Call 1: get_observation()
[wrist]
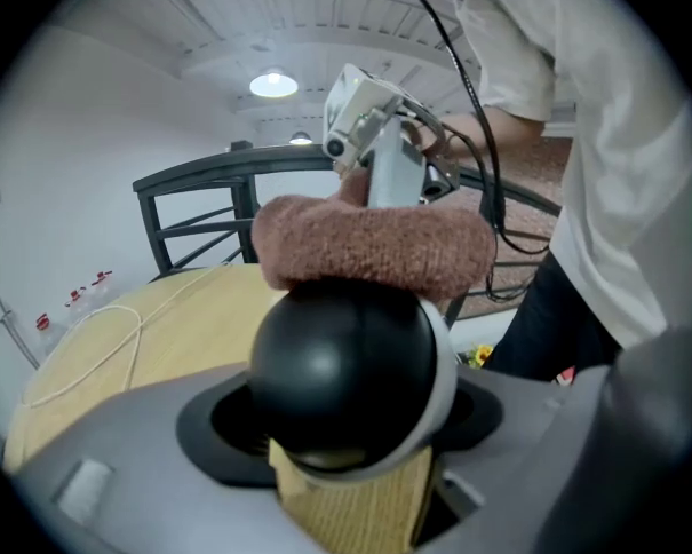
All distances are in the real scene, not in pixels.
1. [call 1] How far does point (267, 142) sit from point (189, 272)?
430 centimeters
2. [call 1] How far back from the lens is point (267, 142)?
302 centimeters
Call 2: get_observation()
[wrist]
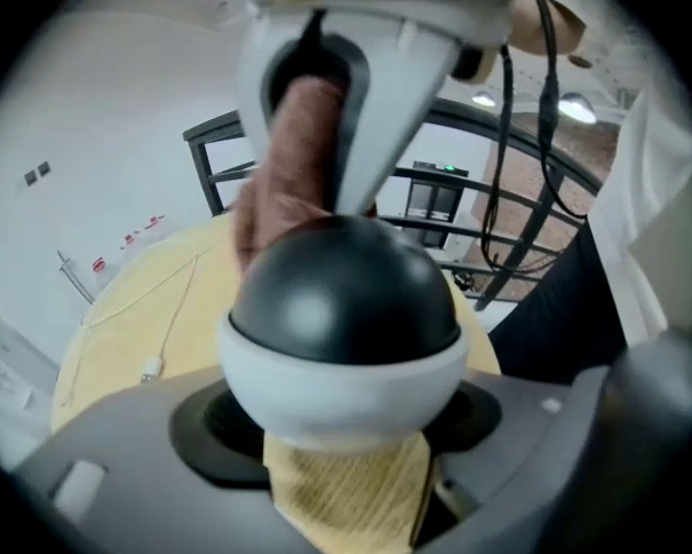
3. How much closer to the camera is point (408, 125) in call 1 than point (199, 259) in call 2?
7 centimeters
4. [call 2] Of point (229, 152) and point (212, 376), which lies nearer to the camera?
point (212, 376)
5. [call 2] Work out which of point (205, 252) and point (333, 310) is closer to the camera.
point (333, 310)
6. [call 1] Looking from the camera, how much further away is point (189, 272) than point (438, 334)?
20 centimeters
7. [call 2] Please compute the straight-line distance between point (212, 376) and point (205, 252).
18 centimeters
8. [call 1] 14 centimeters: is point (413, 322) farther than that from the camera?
no
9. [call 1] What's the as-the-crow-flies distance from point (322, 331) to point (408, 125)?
17 centimeters
